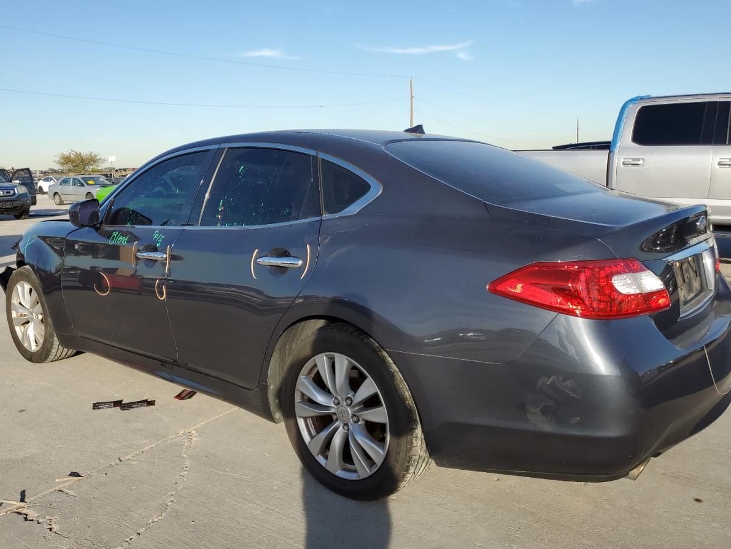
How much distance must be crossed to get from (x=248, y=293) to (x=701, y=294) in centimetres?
200

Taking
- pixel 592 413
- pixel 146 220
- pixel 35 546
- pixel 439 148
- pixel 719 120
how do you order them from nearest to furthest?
1. pixel 592 413
2. pixel 35 546
3. pixel 439 148
4. pixel 146 220
5. pixel 719 120

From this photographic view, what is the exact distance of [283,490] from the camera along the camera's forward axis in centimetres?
298

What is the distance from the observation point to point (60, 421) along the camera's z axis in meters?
3.87

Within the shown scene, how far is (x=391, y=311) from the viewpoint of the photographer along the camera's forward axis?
2.55 m

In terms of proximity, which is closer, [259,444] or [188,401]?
[259,444]

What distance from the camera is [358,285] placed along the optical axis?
268cm

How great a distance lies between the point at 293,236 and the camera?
9.90 ft

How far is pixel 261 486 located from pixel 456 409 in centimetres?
112

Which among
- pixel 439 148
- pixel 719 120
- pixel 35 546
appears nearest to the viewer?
pixel 35 546

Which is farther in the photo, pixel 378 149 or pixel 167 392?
pixel 167 392

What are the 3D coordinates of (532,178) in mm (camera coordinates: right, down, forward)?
(797, -459, 3117)

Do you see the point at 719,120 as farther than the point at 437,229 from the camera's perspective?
Yes

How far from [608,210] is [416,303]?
879 millimetres

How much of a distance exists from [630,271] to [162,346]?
8.27 feet

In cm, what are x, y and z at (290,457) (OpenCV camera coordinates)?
(-38, 93, 331)

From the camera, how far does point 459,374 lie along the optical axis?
95.0 inches

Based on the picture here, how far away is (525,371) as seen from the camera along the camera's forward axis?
2.27 metres

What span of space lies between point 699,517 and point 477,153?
1.95 meters

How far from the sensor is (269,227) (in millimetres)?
3150

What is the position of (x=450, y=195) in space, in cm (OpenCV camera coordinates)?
(34, -32, 266)

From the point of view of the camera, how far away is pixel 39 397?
14.1ft

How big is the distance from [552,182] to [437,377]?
126 centimetres
